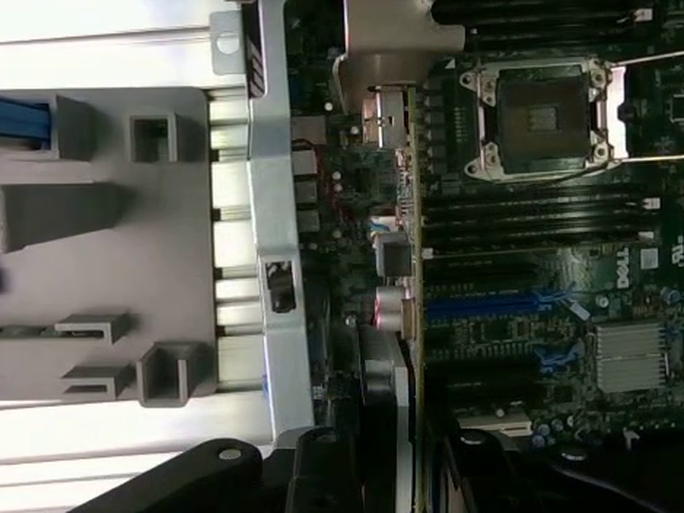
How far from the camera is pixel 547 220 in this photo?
0.363 metres

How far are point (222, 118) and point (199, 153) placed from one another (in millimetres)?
28

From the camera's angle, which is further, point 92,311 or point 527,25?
point 92,311

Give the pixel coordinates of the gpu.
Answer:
[409,309]

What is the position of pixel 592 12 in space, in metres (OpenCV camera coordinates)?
(0.156, -0.152, 0.343)

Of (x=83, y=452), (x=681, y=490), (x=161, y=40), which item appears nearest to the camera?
(x=681, y=490)

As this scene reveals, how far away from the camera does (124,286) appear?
0.388 m

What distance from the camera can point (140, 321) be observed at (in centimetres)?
39.2

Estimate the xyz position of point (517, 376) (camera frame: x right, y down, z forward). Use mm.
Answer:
(116, 79, 380)

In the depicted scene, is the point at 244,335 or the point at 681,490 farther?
the point at 244,335

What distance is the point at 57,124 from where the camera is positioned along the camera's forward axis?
13.18 inches

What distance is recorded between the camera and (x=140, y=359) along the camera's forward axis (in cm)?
36.0

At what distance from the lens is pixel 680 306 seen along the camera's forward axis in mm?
374

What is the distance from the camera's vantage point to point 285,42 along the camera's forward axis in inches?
8.87

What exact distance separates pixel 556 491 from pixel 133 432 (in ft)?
1.194

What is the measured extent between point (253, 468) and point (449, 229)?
0.281 m

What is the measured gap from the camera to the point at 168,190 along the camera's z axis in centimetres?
37.9

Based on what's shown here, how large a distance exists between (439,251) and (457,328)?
0.177 feet
